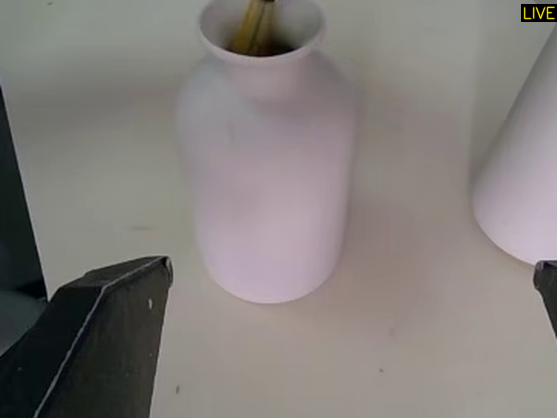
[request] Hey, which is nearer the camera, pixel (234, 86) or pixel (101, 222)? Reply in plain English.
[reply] pixel (234, 86)
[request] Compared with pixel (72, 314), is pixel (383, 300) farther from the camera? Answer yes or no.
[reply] yes
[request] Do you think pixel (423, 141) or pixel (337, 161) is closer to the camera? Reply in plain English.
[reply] I'd say pixel (337, 161).
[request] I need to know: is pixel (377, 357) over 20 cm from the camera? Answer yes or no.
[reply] yes
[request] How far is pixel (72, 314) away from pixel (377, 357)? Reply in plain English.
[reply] Straight line: 23.0 cm.
